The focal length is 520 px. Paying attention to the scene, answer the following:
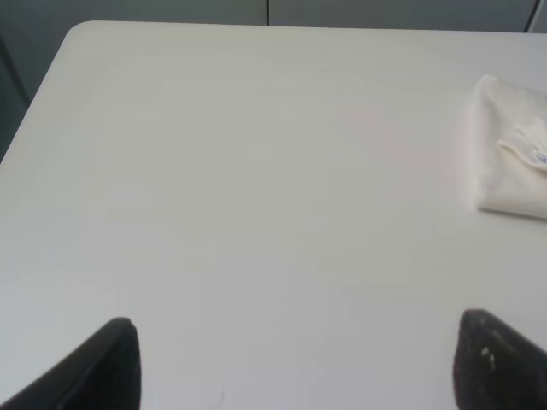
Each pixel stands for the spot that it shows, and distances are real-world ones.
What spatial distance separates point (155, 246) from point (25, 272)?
10.3cm

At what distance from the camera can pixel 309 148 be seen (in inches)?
20.54

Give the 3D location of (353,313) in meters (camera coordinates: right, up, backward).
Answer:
(0.063, -0.087, -0.405)

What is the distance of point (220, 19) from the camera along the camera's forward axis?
777 millimetres

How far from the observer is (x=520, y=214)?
0.472 meters

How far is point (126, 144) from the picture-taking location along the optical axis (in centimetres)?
51.9

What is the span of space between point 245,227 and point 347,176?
0.114 m

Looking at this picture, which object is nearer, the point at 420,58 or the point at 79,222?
the point at 79,222

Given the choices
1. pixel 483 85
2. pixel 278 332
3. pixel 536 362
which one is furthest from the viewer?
pixel 483 85

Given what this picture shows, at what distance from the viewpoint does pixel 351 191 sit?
0.486 meters

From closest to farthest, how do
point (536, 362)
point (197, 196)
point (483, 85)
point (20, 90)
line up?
point (536, 362), point (197, 196), point (483, 85), point (20, 90)

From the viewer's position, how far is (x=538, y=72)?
0.607 meters

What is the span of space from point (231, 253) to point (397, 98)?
0.885 feet

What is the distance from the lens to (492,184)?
486mm

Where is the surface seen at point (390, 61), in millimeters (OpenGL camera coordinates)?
(139, 165, -616)

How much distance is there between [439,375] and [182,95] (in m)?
0.379

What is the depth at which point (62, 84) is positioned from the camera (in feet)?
1.892

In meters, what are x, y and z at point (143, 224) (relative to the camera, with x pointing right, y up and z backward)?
(-0.114, -0.020, -0.457)

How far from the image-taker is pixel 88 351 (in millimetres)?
93

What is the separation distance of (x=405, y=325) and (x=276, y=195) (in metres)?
0.163

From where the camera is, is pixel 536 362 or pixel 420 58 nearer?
pixel 536 362
